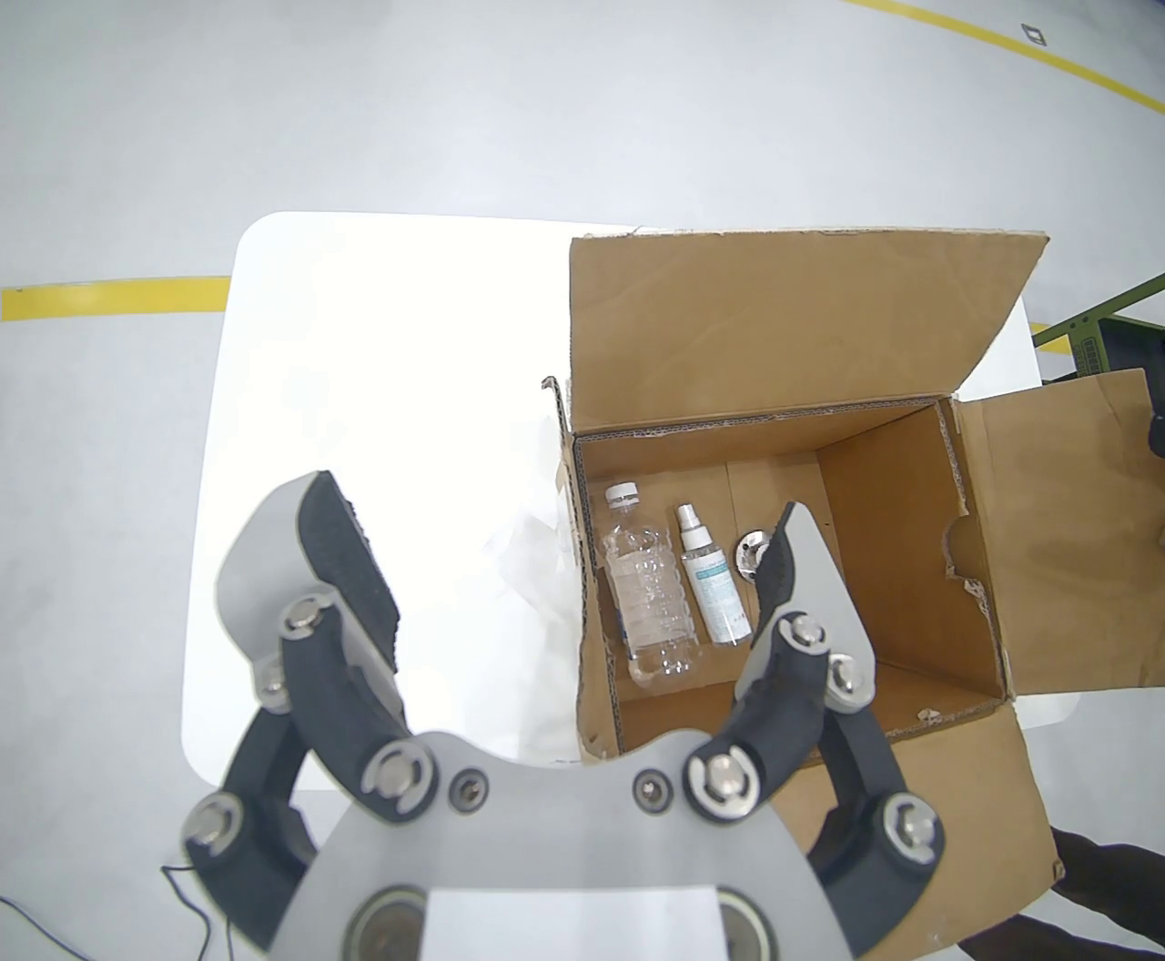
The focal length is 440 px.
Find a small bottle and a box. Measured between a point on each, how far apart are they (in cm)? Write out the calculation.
Small bottle: pixel (717, 599), depth ≈ 40.9 cm
Box: pixel (742, 375), depth ≈ 28.3 cm
Offset across the image ≈ 18.2 cm
Depth offset = 40.9 − 28.3 = 12.6 cm
Total distance = √(offset across the image² + depth offset²) = √(18.2² + 12.6²) = 22.1 cm
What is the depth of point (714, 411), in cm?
30.6
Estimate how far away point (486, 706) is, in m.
0.410
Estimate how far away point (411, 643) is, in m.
0.413
